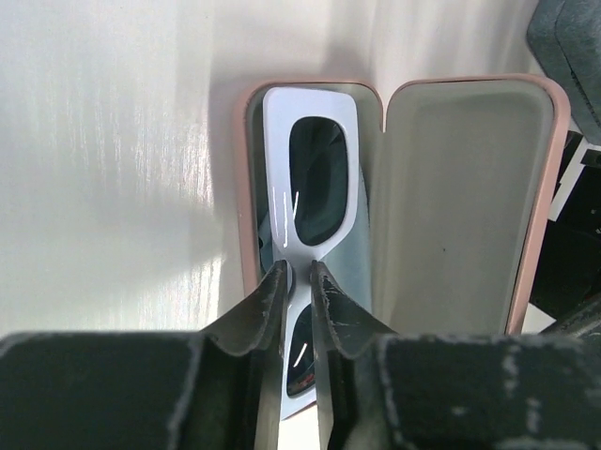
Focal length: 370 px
the spot at pixel column 548, row 137 depth estimate (cm)	11.9
distance from camera to the spot at pixel column 254, row 322 (cm)	8.7
distance camera to the spot at pixel column 223, row 177 (cm)	14.8
farther from camera (the spot at pixel column 387, row 124 vs the spot at pixel column 93, row 173)	spot at pixel column 387, row 124
the spot at pixel column 417, row 111 depth estimate (cm)	15.5
depth of the spot at pixel column 293, row 162 (cm)	14.0
the spot at pixel column 293, row 162 to the spot at pixel column 93, row 173 straight line (cm)	7.0
